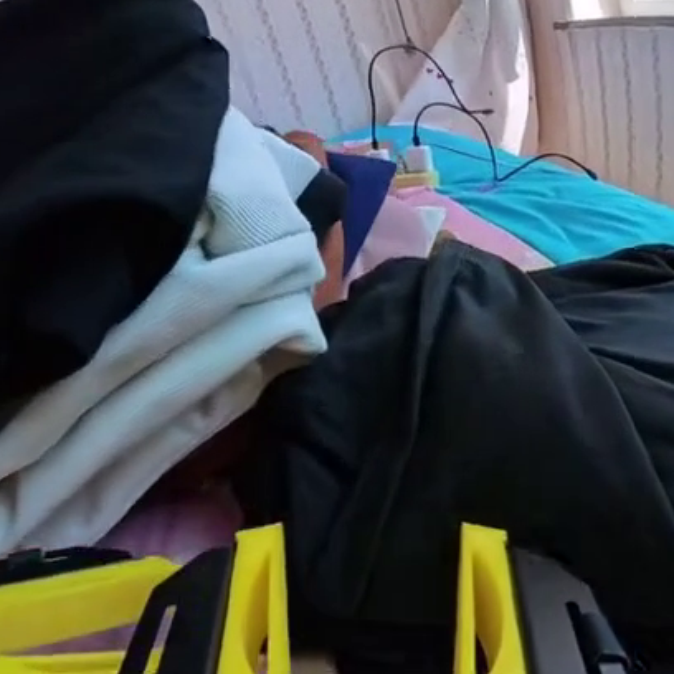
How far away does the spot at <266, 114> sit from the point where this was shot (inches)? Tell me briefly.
From the viewpoint of this photo, the spot at <266, 114> is 84.7 in away.

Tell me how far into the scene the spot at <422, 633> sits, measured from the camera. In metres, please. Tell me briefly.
The spot at <422, 633> sits 0.238 m from the camera.

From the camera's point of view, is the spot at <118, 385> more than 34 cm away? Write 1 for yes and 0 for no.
0

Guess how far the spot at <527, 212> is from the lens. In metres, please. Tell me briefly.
The spot at <527, 212> has a depth from the camera of 0.971 m.

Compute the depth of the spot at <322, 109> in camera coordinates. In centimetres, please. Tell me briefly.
The range from the camera to the spot at <322, 109> is 213.1 cm.

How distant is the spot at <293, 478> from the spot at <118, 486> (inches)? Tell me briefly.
distance from the spot at <118, 486> to the spot at <293, 478> is roughly 4.7 in

